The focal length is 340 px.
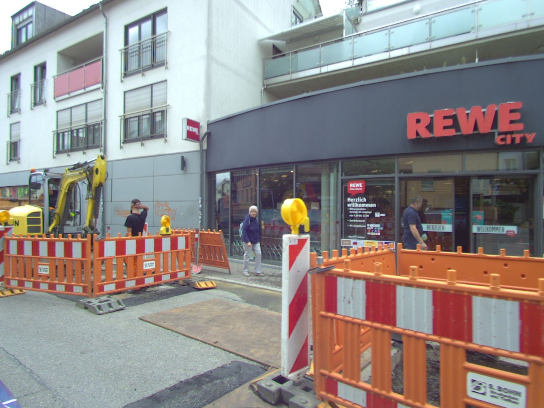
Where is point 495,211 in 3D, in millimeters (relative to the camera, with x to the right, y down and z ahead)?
(7602, 259, 12112)

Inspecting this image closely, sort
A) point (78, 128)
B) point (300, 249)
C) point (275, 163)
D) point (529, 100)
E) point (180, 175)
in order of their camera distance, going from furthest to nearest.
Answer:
point (78, 128) → point (180, 175) → point (300, 249) → point (275, 163) → point (529, 100)

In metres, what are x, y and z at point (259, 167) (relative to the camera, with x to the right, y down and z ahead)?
(-0.37, -1.05, 9.98)

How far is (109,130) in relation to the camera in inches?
572

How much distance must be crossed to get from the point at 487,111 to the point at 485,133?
0.41 metres

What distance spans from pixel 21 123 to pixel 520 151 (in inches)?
891

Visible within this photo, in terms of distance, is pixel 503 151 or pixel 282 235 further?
pixel 282 235

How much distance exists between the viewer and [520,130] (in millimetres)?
6796

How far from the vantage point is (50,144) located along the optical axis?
16928 mm

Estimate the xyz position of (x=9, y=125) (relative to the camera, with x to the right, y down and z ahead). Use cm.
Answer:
(-1575, -453, 1932)

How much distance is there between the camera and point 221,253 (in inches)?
318

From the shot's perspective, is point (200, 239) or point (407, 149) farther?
point (200, 239)

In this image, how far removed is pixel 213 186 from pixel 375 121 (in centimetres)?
619

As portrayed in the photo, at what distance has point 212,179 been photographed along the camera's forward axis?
12.0 metres

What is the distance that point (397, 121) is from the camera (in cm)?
774

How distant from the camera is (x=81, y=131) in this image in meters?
15.9

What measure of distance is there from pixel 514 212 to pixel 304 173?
748cm

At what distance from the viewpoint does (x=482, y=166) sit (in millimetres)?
7650

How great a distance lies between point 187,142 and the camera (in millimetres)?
12211

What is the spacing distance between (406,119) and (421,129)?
0.39m

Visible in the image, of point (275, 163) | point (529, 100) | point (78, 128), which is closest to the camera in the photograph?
point (529, 100)

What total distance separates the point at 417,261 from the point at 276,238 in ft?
18.8
